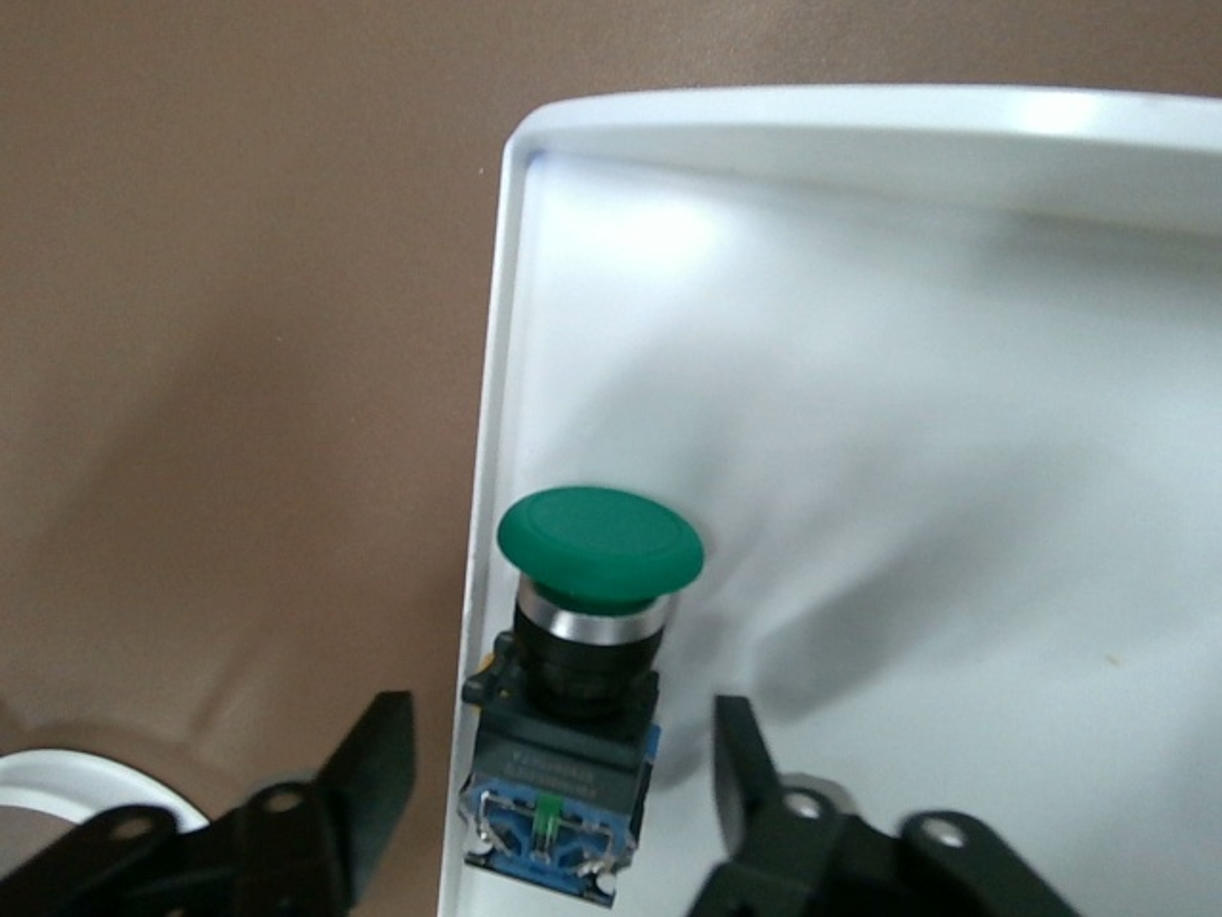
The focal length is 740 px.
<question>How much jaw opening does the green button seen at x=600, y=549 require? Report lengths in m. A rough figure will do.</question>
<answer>0.04 m.</answer>
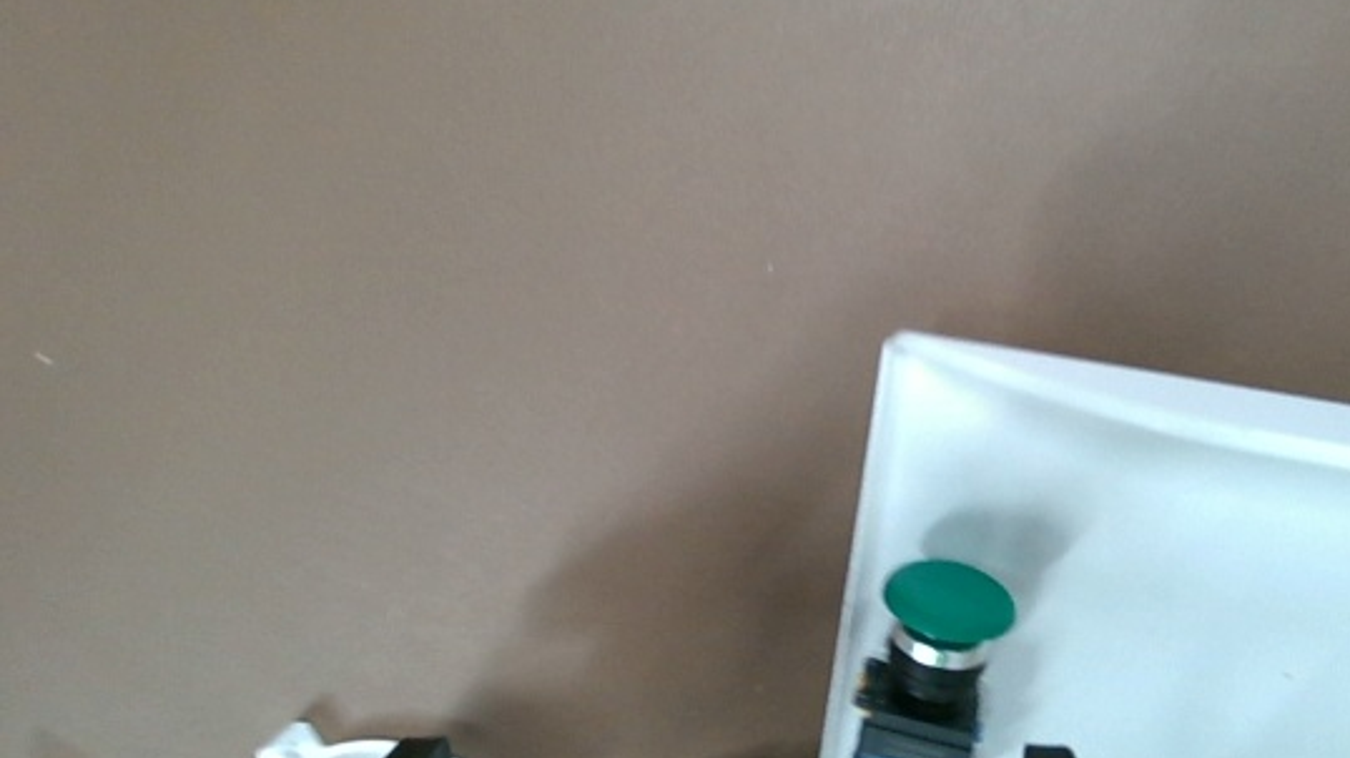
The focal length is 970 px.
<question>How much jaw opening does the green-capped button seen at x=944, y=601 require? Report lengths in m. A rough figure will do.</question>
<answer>0.04 m.</answer>
